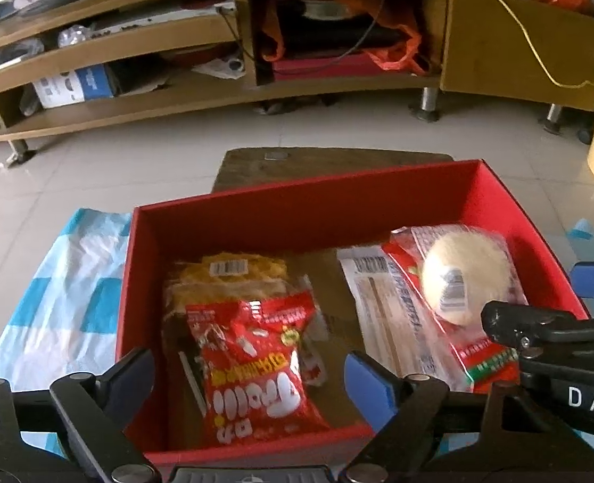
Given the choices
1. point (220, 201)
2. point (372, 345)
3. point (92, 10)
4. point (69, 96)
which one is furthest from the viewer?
point (69, 96)

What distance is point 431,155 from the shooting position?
440mm

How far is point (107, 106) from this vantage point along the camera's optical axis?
2.696 ft

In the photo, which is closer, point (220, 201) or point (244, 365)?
point (244, 365)

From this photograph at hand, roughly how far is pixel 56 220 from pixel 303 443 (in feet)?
2.650

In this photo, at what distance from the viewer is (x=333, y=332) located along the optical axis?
0.890 feet

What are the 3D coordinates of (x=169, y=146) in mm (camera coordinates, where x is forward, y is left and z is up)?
(884, 294, 227)

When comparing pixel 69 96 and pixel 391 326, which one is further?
pixel 69 96

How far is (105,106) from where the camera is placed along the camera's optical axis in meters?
0.827

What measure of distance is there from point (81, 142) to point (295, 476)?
1.101m

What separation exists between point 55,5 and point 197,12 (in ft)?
1.403

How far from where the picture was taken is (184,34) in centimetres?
65.5

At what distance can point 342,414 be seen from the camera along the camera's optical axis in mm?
228

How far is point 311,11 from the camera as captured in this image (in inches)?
29.54

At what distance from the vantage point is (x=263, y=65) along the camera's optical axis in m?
0.787

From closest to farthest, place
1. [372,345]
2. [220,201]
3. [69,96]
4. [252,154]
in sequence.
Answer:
[372,345], [220,201], [252,154], [69,96]

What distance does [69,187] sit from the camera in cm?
82.1

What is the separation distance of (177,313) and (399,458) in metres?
0.192

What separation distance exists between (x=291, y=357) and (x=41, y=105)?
103.5 centimetres

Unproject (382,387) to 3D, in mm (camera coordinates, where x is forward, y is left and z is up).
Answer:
(108, -26, -42)

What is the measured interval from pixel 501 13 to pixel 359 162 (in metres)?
0.516

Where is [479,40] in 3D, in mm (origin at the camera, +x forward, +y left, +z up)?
(662, -372, 399)

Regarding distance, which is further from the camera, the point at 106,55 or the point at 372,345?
the point at 106,55
